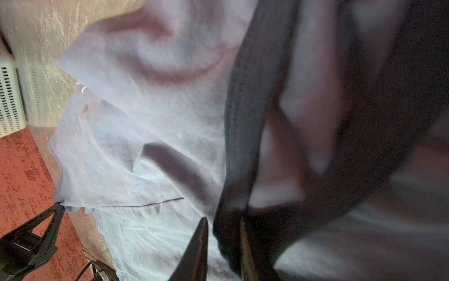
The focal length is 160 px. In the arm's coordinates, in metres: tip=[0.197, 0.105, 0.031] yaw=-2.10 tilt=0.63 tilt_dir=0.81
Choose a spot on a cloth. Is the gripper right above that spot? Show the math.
Cloth: at (138, 141)
Where the gripper would land: (221, 224)
Error right in the image ≈ -0.078 m
Error up in the image ≈ 0.036 m
Image right, in the arm's axes = (cos(yaw), sin(yaw)) = (cos(-2.10), sin(-2.10)) = (-0.505, -0.863)
Image up, in the arm's axes = (-sin(yaw), cos(yaw)) = (0.863, -0.505)
Move = error right × image right + error up × image up = -0.078 × (-0.505, -0.863) + 0.036 × (0.863, -0.505) = (0.070, 0.049) m
Goal = tip + move = (0.197, 0.105) + (0.070, 0.049) = (0.267, 0.154) m
Length of the move = √(0.070² + 0.049²) = 0.085 m
Lined up (within 0.02 m)? 0.085 ≥ 0.02, so no
